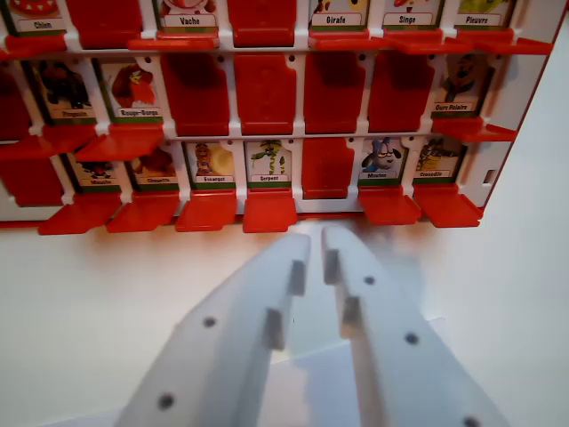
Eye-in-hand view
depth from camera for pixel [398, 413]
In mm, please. Approximately 49mm.
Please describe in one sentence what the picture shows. The picture shows a pale gripper above a white surface, facing a game board with hinged flaps, some of which are open to reveal illustrated animal cards.
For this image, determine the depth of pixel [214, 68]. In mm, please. 136mm.
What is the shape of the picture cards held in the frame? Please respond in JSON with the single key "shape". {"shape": "rectangular"}
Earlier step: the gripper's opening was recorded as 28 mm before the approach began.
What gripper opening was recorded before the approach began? The recorded gripper opening was 28 mm.
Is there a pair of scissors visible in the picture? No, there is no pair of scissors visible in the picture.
